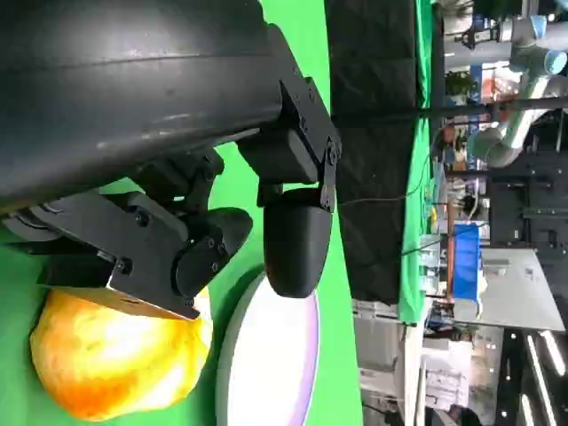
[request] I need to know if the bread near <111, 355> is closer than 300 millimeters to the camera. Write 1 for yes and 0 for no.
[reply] 1
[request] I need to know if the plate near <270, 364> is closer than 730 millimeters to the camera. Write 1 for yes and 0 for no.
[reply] 1
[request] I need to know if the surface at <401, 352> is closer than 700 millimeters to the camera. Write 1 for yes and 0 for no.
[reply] 0
